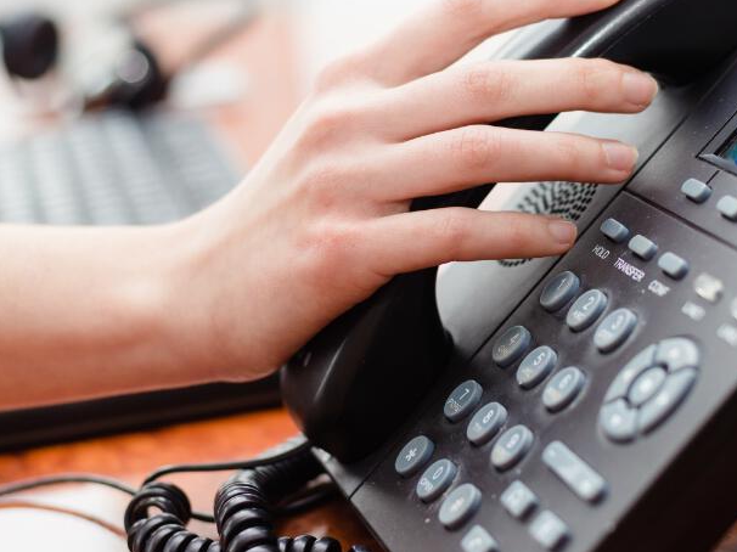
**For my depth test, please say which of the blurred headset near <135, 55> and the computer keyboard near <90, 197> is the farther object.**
blurred headset

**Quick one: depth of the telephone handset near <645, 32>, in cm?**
60.0

